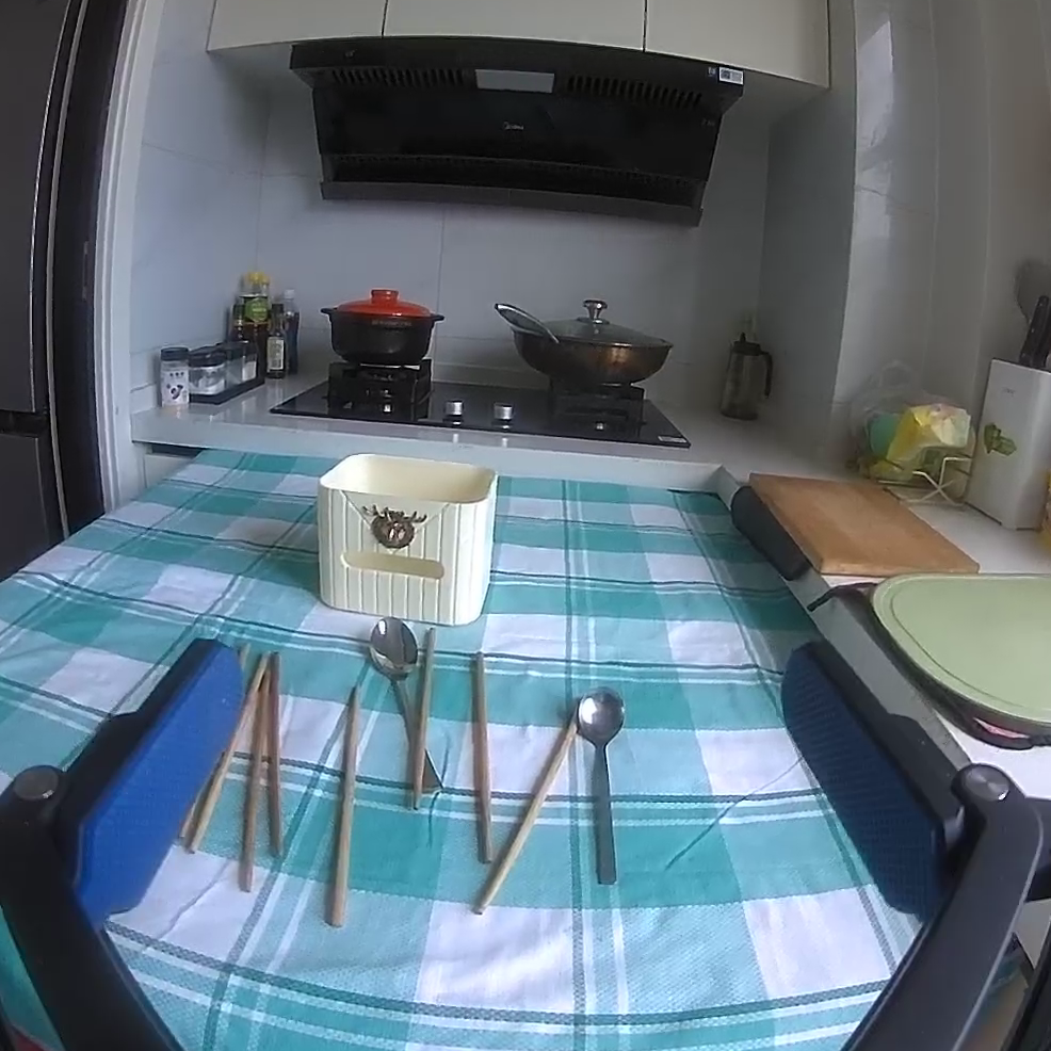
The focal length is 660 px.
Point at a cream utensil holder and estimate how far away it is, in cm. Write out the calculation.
Position in the image: (409, 554)
Edge pixels: (316, 532), (491, 550)
Apparent size = sqrt((491 - 316)^2 + (550 - 532)^2) = 176 px
Actual size ≈ 16.8 cm
Depth = focal length * actual size / apparent size = 660 * 16.8 / 176 = 63.0 cm
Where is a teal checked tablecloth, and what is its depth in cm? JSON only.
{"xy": [628, 981], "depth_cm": 24.9}
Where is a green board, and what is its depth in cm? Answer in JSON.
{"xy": [1044, 650], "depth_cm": 42.6}
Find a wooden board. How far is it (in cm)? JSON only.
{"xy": [862, 538], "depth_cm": 67.7}
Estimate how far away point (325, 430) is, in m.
1.059
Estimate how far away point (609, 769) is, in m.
0.428
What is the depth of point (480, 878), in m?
0.323
